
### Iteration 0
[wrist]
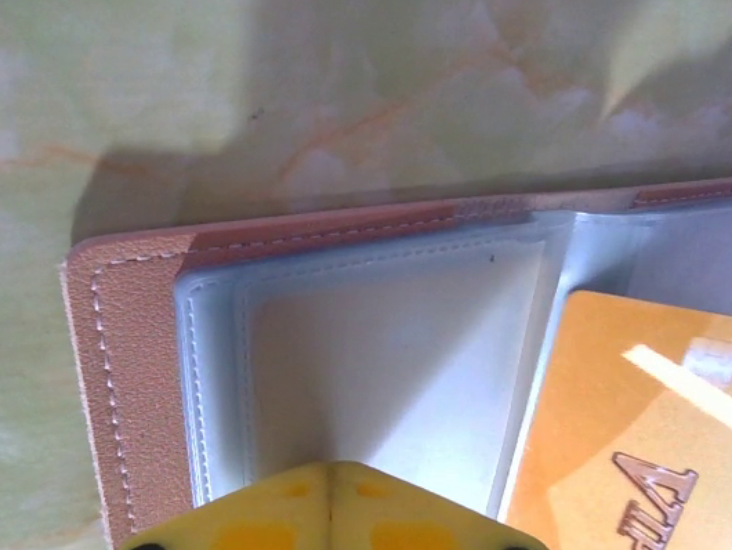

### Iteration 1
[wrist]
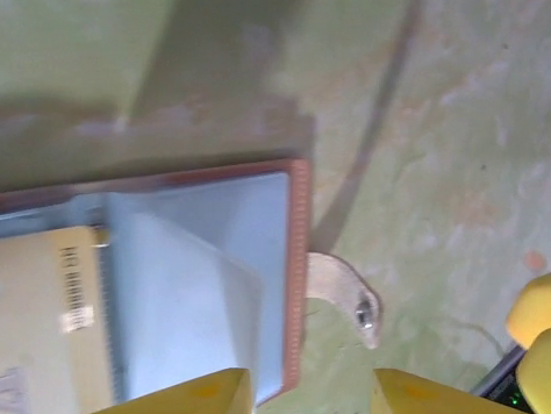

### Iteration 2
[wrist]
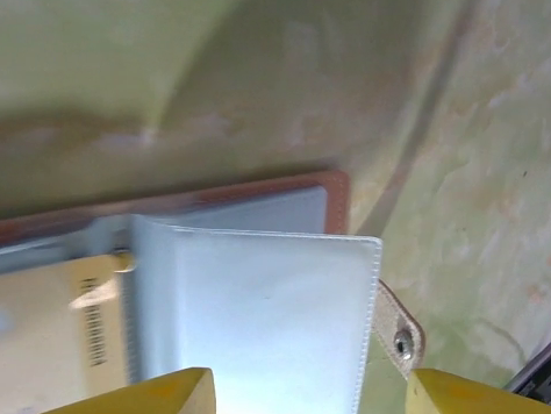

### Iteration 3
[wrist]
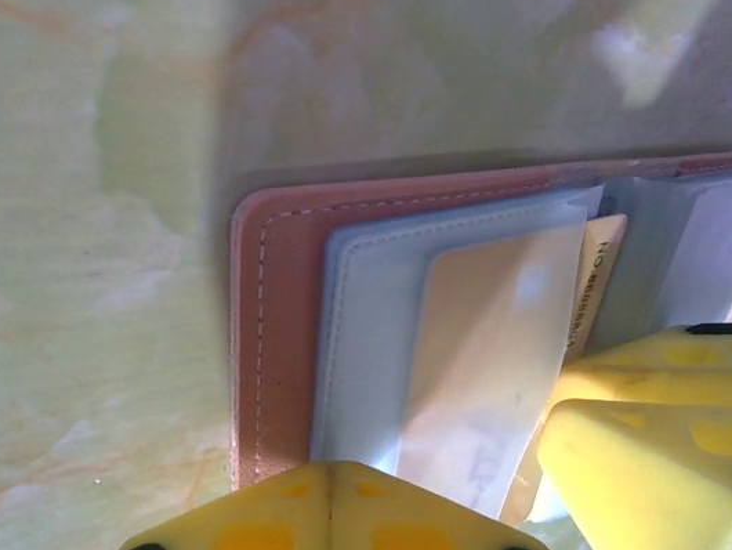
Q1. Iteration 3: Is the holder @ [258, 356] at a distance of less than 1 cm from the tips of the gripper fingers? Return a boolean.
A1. false

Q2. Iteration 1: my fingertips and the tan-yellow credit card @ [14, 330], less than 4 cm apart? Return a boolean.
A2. false

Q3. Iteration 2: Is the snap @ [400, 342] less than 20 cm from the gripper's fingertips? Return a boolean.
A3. true

